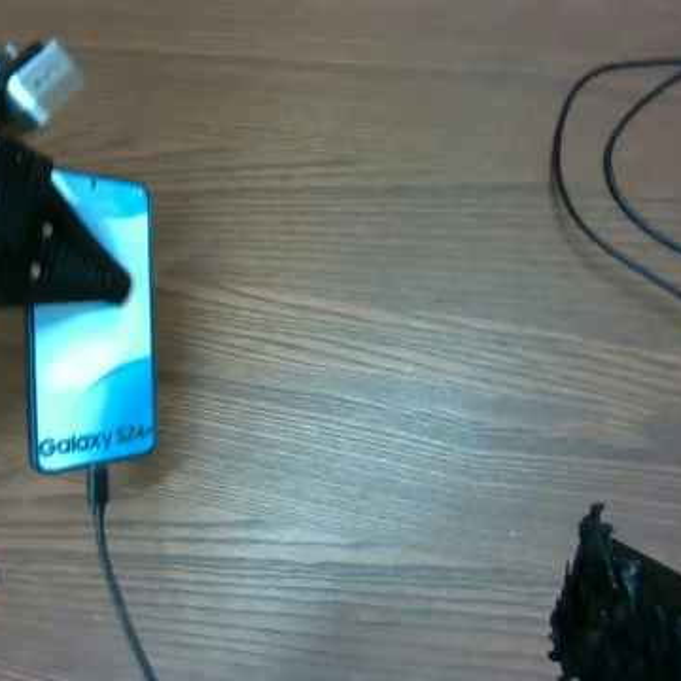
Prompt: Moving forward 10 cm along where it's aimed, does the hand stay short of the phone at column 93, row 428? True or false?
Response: True

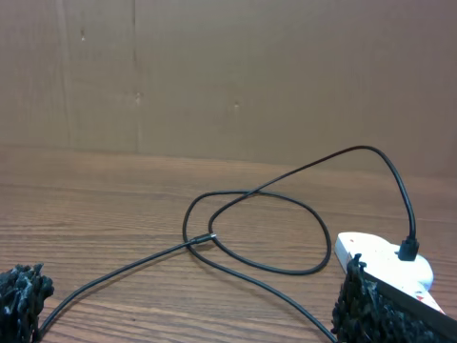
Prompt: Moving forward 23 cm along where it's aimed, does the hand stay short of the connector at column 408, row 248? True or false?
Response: False

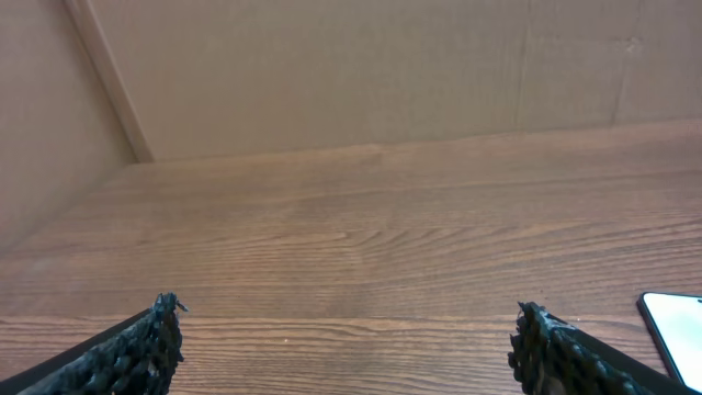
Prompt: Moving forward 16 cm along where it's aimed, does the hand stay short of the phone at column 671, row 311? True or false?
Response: False

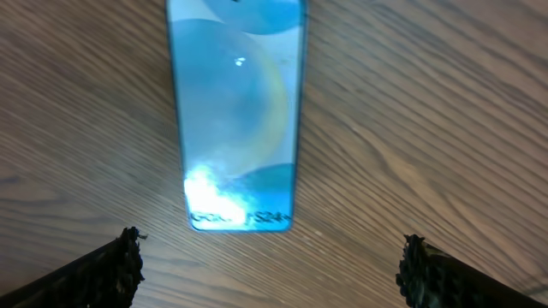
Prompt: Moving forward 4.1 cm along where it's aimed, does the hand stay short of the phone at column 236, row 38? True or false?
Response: True

